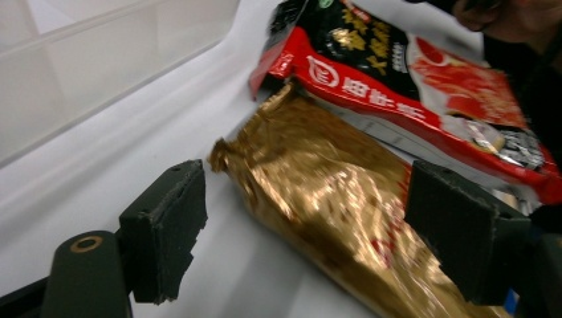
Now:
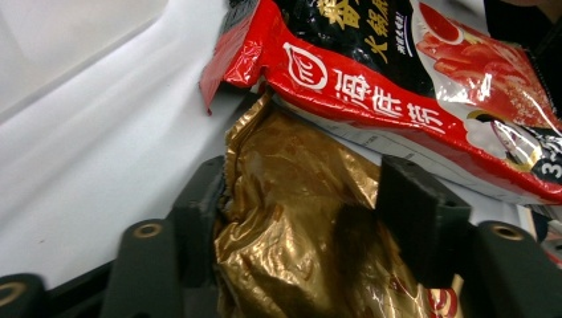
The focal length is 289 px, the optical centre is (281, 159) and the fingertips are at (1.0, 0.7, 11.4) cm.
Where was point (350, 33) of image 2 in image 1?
[357, 53]
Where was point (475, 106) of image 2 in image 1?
[451, 107]
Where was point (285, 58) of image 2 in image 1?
[309, 65]
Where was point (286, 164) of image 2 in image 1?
[298, 128]
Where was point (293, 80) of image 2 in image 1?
[313, 78]
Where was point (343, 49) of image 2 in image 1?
[351, 63]
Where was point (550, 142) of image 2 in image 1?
[512, 135]
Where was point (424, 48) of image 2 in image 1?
[416, 67]
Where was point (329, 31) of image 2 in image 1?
[341, 51]
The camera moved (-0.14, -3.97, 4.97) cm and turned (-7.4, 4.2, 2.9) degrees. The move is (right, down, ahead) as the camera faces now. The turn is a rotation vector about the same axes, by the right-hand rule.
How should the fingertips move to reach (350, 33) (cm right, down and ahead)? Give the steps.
Match in image 1: (357, 53)
Lens distortion: small
Without the rotation = (357, 53) rotated by (7.4, -4.2, -2.9) degrees = (332, 7)
Parallax in y = 7 - 33 = -26 px
Pixels from centre = 7 - 159 = -152 px
Depth = (focal length × move down - pixels from centre × move ahead) / parallax = (289 × (-3.97) - (-152) × 4.97) / (-26) = (-1147.33 - (-755.44)) / (-26) = -391.89 / (-26) = 15.1 cm
Right of the camera = (x - centre x) × depth / focal length = (350 - 281) × 15.1 / 289 = 3.6 cm
Down from the camera = (y - centre y) × depth / focal length = (33 - 159) × 15.1 / 289 = -6.6 cm
From the fingertips = (right, down, depth) - fingertips = (3.6, -6.6, 15.1) - (1.0, 0.7, 11.4) = (2.6, -7.3, 3.7) cm
Between the fingers? no
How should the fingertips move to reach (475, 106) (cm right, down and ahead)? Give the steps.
Match in image 1: (451, 107)
Lens distortion: small
Without the rotation = (451, 107) rotated by (7.4, -4.2, -2.9) degrees = (425, 62)
Parallax in x = 425 - 475 = -50 px
Pixels from centre = 425 - 281 = 144 px
Depth = (focal length × move right - pixels from centre × move ahead) / parallax = (289 × (-0.14) - 144 × 4.97) / (-50) = (-40.46 - 715.68) / (-50) = -756.14 / (-50) = 15.1 cm
Right of the camera ≈ 10.3 cm
Down from the camera ≈ -2.8 cm
From the fingertips = (right, down, depth) - fingertips = (10.3, -2.8, 15.1) - (1.0, 0.7, 11.4) = (9.3, -3.5, 3.7) cm
Between the fingers? no
